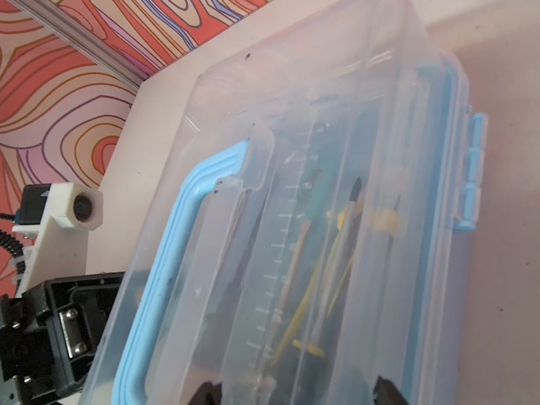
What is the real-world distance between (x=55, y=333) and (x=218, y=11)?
54.1cm

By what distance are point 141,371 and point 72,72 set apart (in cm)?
76.8

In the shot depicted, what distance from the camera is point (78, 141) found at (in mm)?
736

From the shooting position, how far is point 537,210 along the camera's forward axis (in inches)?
6.44

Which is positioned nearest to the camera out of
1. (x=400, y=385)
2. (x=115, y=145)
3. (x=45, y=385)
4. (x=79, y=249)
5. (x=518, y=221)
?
(x=400, y=385)

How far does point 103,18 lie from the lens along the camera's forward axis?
68.8 centimetres

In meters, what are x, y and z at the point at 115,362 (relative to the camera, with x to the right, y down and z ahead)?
(-0.080, 0.078, 0.168)

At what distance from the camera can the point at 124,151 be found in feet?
2.222

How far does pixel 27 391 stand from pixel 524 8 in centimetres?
38.6

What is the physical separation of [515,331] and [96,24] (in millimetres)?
844

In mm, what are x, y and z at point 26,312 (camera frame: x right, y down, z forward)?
(-148, 64, 203)

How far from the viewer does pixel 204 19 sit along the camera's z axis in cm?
60.5

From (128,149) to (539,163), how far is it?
26.37 inches

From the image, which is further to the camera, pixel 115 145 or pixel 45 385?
pixel 115 145

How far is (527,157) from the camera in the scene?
0.579ft

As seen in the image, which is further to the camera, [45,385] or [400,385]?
[45,385]

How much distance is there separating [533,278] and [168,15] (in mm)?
676

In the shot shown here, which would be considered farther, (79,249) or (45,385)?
(79,249)

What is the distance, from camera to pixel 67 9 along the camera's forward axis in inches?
27.33

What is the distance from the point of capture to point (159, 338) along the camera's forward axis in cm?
15.7

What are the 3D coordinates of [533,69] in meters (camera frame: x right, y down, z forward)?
(0.167, -0.079, 0.194)

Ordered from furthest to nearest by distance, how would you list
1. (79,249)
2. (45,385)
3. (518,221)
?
(79,249) > (45,385) > (518,221)

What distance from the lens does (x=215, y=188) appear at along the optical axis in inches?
6.66
